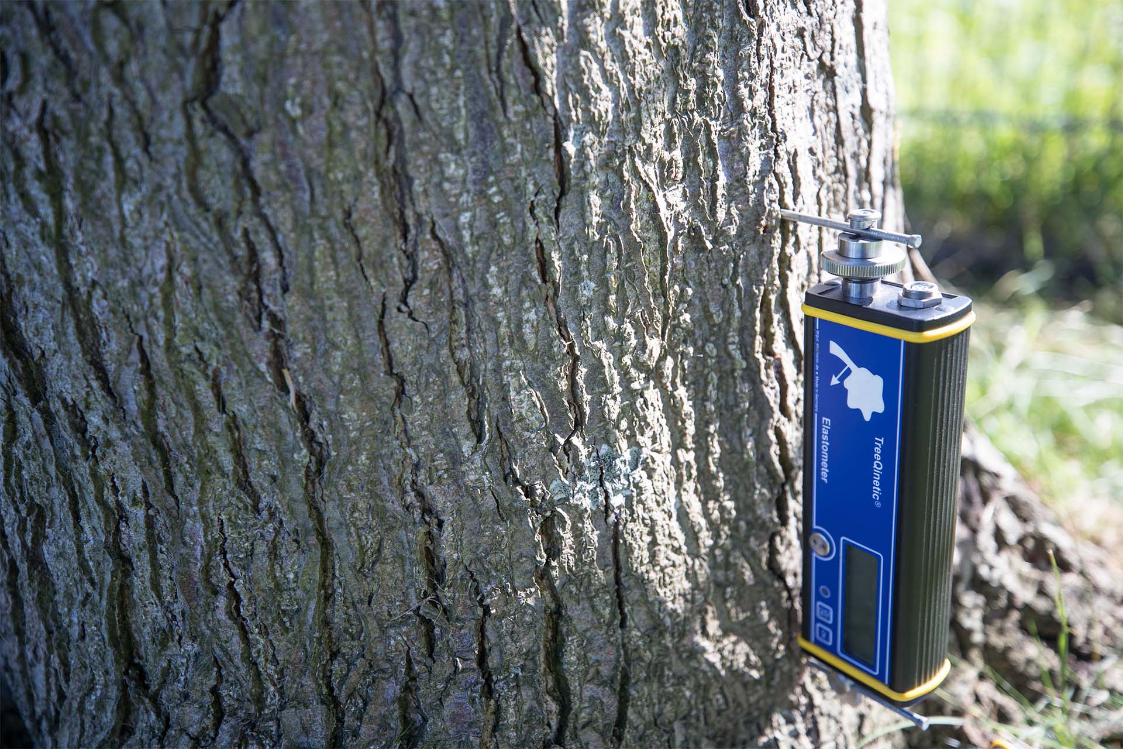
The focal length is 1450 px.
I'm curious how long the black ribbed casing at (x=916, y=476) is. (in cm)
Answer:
The true length of the black ribbed casing at (x=916, y=476), not its pixel size, is 17.6 cm.
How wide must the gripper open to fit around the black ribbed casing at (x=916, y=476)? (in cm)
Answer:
The span of the black ribbed casing at (x=916, y=476) from edge to edge is 6.5 cm.
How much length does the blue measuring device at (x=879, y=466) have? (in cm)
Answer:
The object referred to as the blue measuring device at (x=879, y=466) is roughly 21.0 cm long.
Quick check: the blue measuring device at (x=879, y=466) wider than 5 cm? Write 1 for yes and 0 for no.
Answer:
1
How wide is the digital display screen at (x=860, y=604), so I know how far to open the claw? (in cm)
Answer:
In reality, the digital display screen at (x=860, y=604) is 1.6 cm wide.
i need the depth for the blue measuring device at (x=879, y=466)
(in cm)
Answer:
Relative to the camera, the blue measuring device at (x=879, y=466) sits at a depth of 61.8 cm.
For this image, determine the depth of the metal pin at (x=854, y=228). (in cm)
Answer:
The metal pin at (x=854, y=228) lies at roughly 60.3 cm from the camera.
